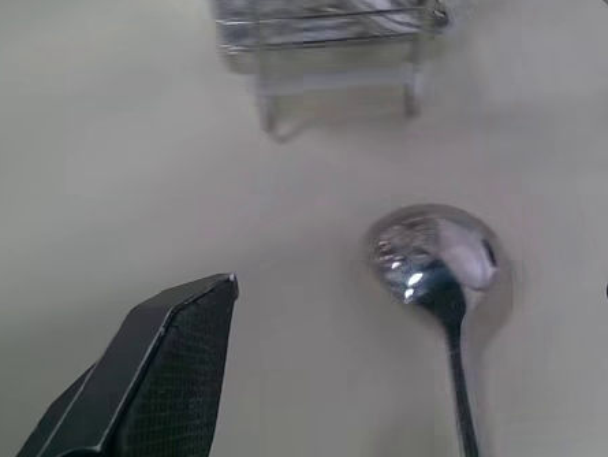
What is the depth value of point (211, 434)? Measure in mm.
86 millimetres

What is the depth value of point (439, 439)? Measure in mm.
143 millimetres

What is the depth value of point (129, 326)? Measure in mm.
75 millimetres

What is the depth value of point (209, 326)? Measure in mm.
89 millimetres

